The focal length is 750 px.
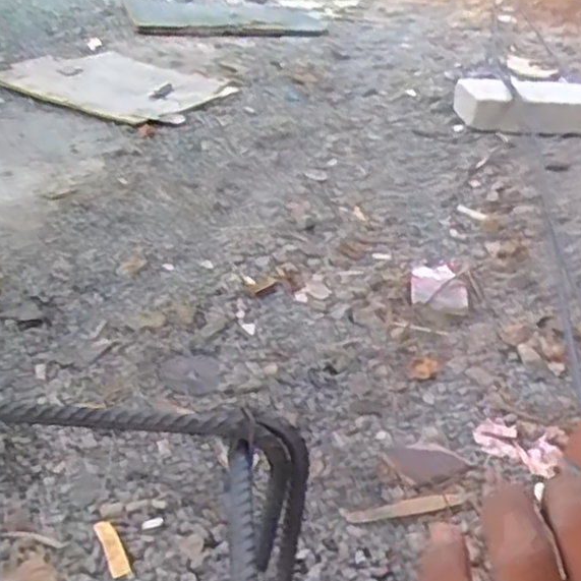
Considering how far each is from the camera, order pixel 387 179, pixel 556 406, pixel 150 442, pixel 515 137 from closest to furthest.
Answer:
1. pixel 150 442
2. pixel 556 406
3. pixel 387 179
4. pixel 515 137

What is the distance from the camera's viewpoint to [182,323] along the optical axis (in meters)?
0.92

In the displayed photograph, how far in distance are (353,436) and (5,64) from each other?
120.5 cm

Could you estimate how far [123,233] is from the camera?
1.10 metres

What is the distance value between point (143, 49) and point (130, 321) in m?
1.19

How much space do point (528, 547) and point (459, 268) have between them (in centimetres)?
91.6

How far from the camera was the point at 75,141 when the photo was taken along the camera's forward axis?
1.31 m

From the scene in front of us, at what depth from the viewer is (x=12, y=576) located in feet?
1.92

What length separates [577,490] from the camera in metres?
0.24

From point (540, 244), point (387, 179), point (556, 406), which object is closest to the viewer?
point (556, 406)

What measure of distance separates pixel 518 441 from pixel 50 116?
104.3 centimetres

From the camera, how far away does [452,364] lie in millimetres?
886

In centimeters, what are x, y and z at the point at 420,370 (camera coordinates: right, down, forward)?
(15.0, 9.3, 87.3)

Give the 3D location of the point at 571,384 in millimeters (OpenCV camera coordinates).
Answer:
(325, 108, 873)

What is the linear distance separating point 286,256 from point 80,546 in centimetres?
56.0

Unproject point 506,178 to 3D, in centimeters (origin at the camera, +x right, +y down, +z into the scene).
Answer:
(41.6, -21.6, 144.8)

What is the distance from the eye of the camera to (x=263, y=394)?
813 mm

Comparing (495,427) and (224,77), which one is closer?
(495,427)

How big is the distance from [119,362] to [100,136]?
0.64 metres

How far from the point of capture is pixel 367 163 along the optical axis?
1.46m

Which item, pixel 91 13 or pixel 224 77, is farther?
pixel 91 13

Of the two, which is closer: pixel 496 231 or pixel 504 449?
pixel 504 449

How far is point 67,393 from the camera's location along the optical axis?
2.563ft
